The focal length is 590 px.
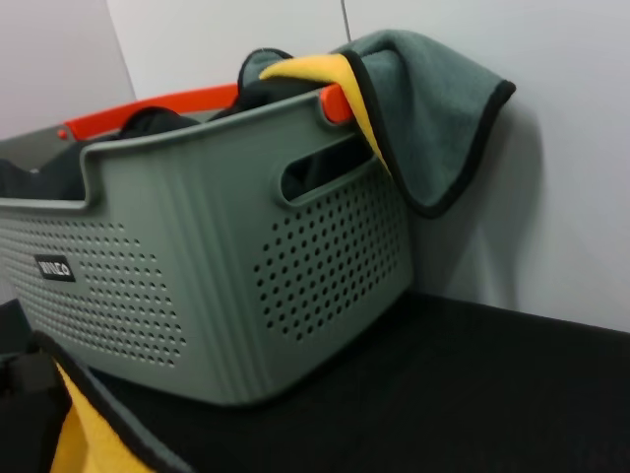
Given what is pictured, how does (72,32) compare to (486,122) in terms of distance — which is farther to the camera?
(72,32)

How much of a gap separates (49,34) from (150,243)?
519mm

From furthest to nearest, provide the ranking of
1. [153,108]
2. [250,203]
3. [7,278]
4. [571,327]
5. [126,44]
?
[126,44] > [153,108] > [7,278] > [571,327] > [250,203]

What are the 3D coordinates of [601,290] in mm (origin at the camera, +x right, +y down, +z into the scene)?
(199, 37, 427)

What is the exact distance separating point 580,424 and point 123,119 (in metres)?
0.565

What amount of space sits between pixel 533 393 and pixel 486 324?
0.306 feet

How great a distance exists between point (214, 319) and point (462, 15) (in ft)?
0.907

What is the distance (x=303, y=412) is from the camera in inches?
15.44

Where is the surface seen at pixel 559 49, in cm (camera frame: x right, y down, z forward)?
(15.5, -12.3, 39.2)

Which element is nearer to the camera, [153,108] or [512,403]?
[512,403]

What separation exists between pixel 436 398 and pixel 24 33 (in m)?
0.657

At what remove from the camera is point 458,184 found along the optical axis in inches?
15.94

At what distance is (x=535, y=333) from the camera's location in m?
0.428

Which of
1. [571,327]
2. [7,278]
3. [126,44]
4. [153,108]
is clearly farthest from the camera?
[126,44]

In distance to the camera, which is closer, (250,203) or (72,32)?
(250,203)

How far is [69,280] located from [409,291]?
0.291 m

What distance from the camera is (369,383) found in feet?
1.341

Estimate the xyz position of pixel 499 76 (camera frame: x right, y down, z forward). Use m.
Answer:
(0.118, -0.108, 0.399)

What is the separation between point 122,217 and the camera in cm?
36.8

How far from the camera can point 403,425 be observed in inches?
14.20

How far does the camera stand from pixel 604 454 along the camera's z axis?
30.8cm

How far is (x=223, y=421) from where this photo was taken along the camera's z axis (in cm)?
40.0

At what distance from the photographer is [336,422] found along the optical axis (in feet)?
1.232
